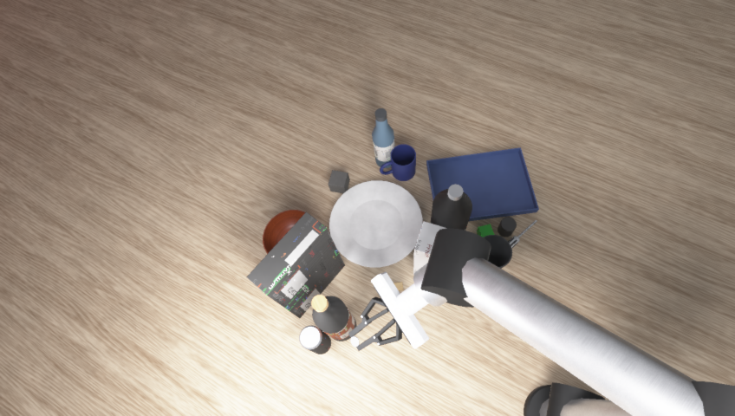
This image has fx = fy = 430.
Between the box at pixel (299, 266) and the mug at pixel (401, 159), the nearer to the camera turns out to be the box.
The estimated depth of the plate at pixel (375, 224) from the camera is 47.3 inches.
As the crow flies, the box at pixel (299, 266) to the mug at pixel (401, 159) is 20.1 inches.
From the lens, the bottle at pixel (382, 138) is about 44.7 inches away.
